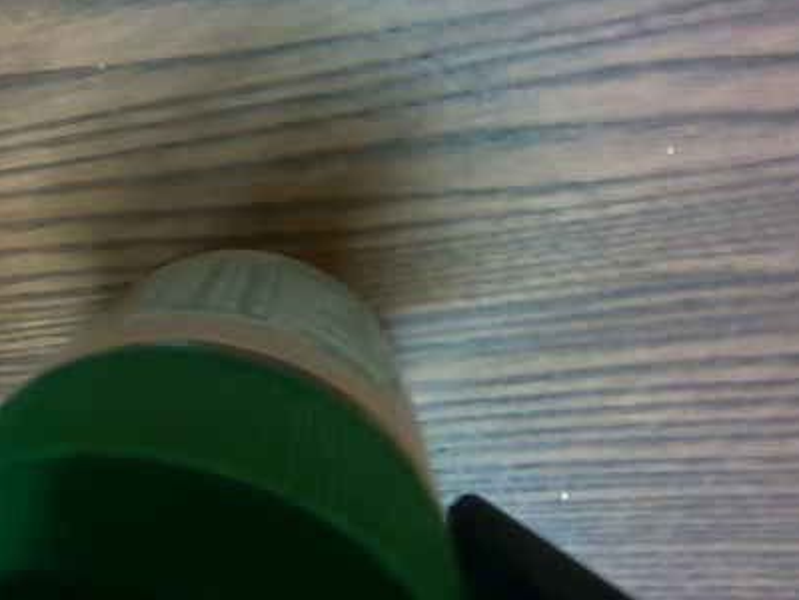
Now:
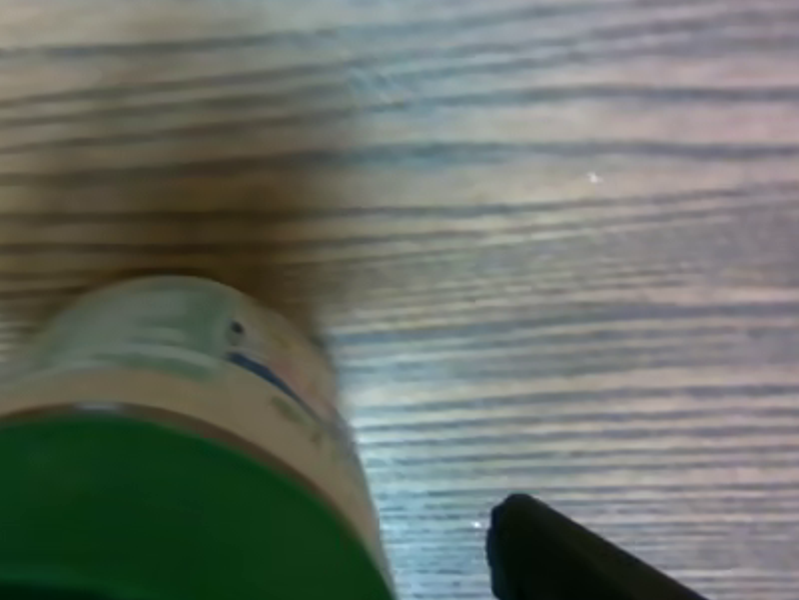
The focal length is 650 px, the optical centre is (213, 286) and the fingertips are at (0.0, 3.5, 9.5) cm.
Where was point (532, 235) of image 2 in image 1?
[607, 208]
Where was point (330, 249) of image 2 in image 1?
[406, 232]
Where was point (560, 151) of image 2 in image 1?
[632, 125]
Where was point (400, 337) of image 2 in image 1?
[478, 313]
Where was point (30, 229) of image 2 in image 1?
[128, 226]
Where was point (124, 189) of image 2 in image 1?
[211, 185]
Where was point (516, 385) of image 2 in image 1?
[597, 356]
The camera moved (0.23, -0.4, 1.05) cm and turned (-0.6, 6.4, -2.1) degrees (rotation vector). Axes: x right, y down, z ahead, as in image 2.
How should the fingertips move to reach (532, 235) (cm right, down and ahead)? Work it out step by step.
Match in image 1: (607, 208)
Lens distortion: small
With the camera's turn undone = (607, 208) rotated by (0.6, -6.4, 2.1) degrees = (517, 218)
Shift in y = 218 - 235 = -17 px
Pixels from centre = 218 - 286 = -68 px
Depth = (focal length * move down - pixels from centre * move ahead) / shift = (650 * (-0.4) - (-68) * 1.05) / (-17) = (-260 - (-71.4)) / (-17) = -188.6 / (-17) = 11.1 cm
Right of the camera = (x - centre x) * depth / focal length = (532 - 213) * 11.1 / 650 = 5.4 cm
Down from the camera = (y - centre y) * depth / focal length = (235 - 286) * 11.1 / 650 = -0.9 cm
From the fingertips = (right, down, depth) - fingertips = (5.4, -0.9, 11.1) - (0.0, 3.5, 9.5) = (5.4, -4.4, 1.6) cm
If I closed now, would that point be between the fingertips? no
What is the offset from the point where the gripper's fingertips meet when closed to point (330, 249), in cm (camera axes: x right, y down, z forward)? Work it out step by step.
Match in image 1: (406, 232)
Lens distortion: small
With the camera's turn undone = (406, 232) rotated by (0.6, -6.4, 2.1) degrees = (331, 232)
Shift in y = 232 - 249 = -17 px
Pixels from centre = 232 - 286 = -54 px
Depth = (focal length * move down - pixels from centre * move ahead) / shift = (650 * (-0.4) - (-54) * 1.05) / (-17) = (-260 - (-56.7)) / (-17) = -203.3 / (-17) = 12.0 cm
Right of the camera = (x - centre x) * depth / focal length = (330 - 213) * 12.0 / 650 = 2.2 cm
Down from the camera = (y - centre y) * depth / focal length = (249 - 286) * 12.0 / 650 = -0.7 cm
From the fingertips = (right, down, depth) - fingertips = (2.2, -0.7, 12.0) - (0.0, 3.5, 9.5) = (2.2, -4.2, 2.5) cm
If I closed now, would that point be between the fingertips? no
